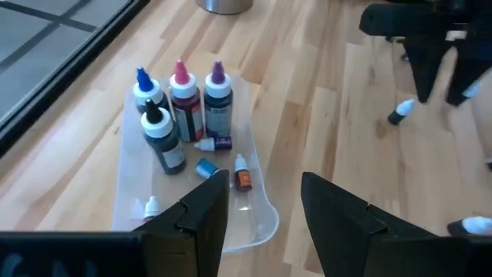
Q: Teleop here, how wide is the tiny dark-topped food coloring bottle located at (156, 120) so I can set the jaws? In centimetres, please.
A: 3.1
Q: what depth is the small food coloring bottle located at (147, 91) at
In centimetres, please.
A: 25.5
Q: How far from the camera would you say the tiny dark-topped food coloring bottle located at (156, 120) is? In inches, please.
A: 9.3
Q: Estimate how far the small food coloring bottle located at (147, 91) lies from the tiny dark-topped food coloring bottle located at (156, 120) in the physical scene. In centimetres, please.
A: 4.0
